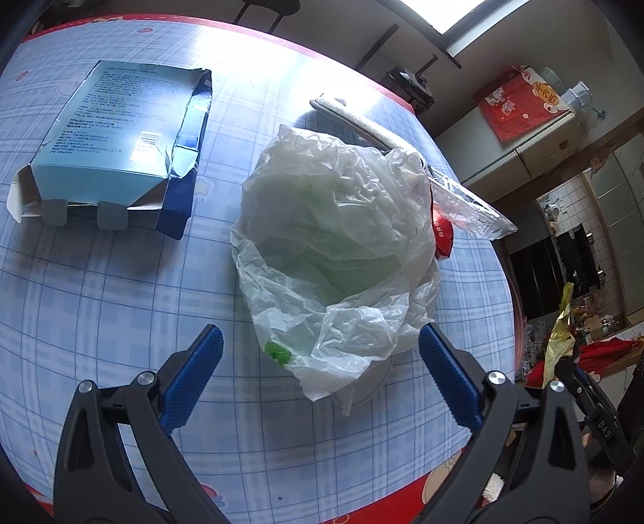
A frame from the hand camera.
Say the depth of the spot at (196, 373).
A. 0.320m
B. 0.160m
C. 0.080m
C
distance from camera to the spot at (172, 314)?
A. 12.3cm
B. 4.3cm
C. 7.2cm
A
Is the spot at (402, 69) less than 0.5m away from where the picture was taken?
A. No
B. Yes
A
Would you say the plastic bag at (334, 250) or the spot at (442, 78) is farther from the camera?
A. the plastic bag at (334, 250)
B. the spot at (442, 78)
B
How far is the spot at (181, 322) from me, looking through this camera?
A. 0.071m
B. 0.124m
B
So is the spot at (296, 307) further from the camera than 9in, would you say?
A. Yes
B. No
B
